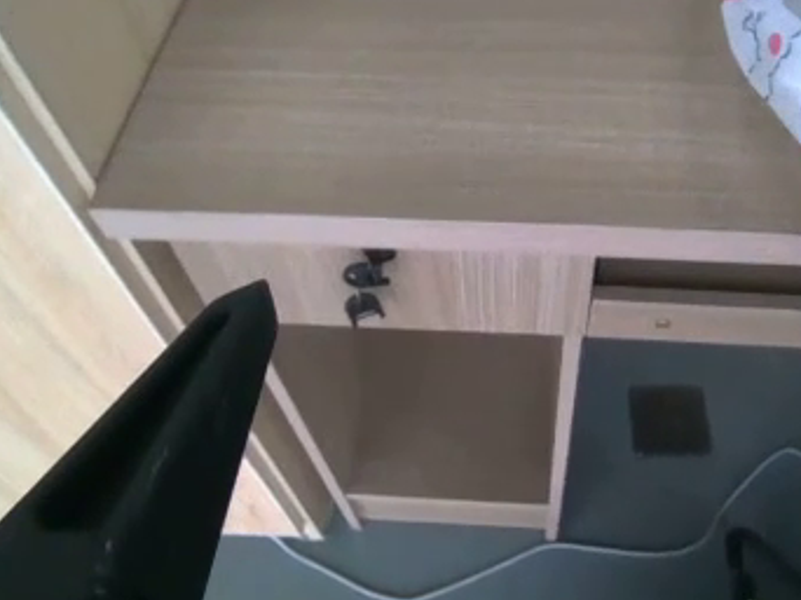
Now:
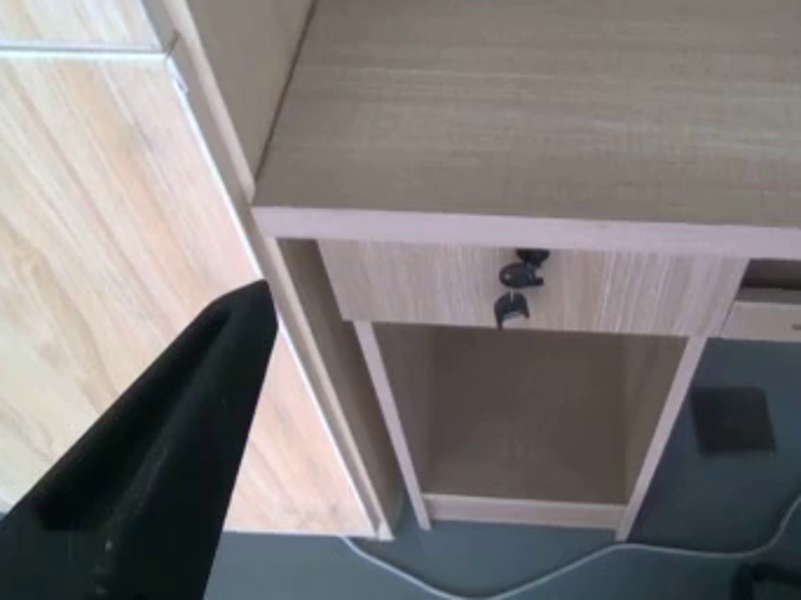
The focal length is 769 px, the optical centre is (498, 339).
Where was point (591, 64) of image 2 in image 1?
[445, 64]
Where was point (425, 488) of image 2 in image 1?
[347, 488]
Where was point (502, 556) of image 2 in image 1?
[431, 556]
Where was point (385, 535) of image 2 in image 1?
[313, 535]
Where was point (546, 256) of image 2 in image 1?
[393, 256]
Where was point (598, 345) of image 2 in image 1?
[527, 345]
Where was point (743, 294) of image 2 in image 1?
[599, 292]
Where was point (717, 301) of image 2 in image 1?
[574, 299]
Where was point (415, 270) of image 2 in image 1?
[269, 271]
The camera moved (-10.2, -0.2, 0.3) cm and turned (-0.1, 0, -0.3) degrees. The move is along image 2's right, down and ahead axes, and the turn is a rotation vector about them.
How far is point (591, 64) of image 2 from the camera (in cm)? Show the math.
Same point in image 1: (445, 64)
Lens distortion: small
Corrected for the turn = (445, 64) rotated by (0.1, 0, 0.3) degrees = (446, 62)
Disparity in x = 446 − 591 = -145 px
Pixels from centre = 446 − 498 = -52 px
Depth = (focal length × move right − pixels from centre × move ahead) ÷ disparity = (769 × (-10.2) − (-52) × 0.3) ÷ (-145) = (-7843.8 − (-15.6)) ÷ (-145) = -7828.2 ÷ (-145) = 54.0 cm
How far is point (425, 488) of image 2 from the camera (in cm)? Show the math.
Same point in image 1: (347, 488)
Lens distortion: small
Corrected for the turn = (347, 488) rotated by (0.1, 0, 0.3) degrees = (346, 486)
Disparity in x = 346 − 425 = -79 px
Pixels from centre = 346 − 498 = -152 px
Depth = (focal length × move right − pixels from centre × move ahead) ÷ disparity = (769 × (-10.2) − (-152) × 0.3) ÷ (-79) = (-7843.8 − (-45.6)) ÷ (-79) = -7798.2 ÷ (-79) = 98.7 cm
